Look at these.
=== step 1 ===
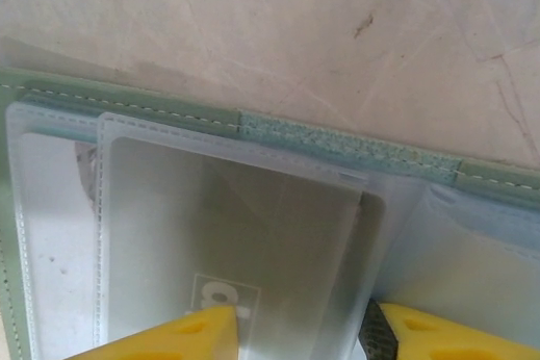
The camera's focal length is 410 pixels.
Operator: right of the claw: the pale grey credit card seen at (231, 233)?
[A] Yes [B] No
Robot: B
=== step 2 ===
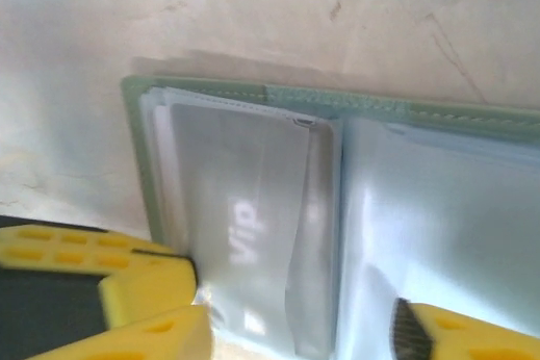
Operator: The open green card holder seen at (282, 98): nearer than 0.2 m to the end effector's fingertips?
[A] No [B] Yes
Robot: B
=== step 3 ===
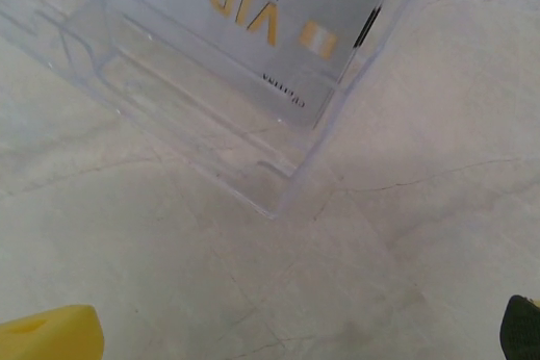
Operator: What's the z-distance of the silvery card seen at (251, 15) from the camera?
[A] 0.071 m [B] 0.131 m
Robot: B
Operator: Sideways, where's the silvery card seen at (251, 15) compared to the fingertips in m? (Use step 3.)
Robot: Left 0.017 m.
